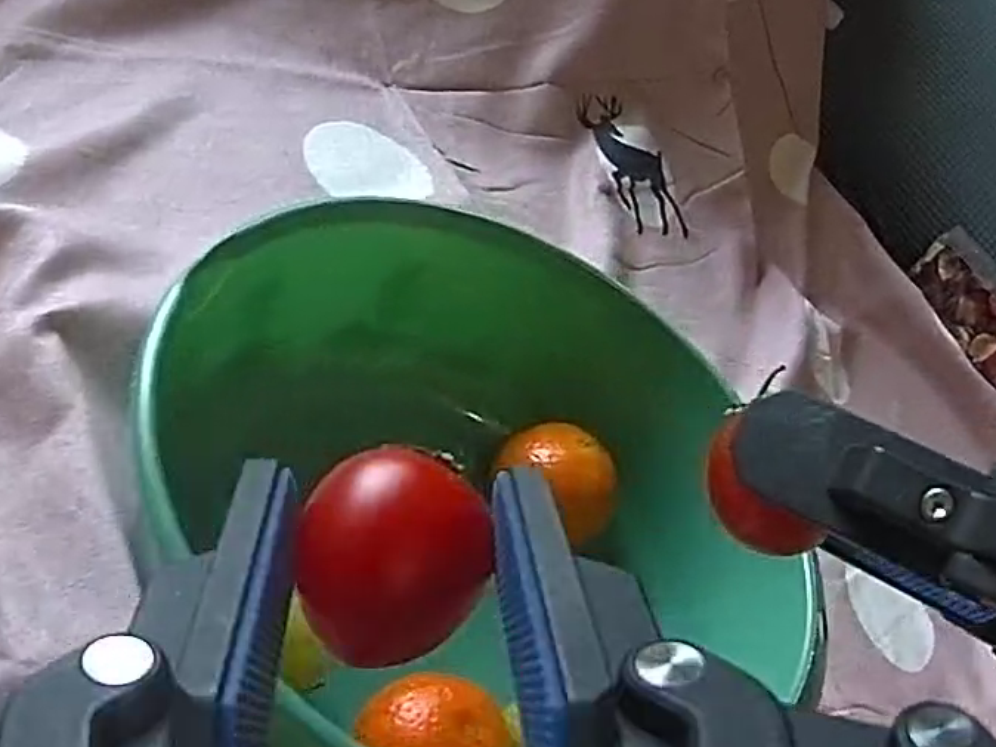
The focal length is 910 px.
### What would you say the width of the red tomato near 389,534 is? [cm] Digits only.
3.0

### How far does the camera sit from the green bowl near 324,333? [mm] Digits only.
313

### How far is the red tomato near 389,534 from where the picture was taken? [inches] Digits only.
4.6

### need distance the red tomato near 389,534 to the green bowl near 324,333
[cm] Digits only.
19.7

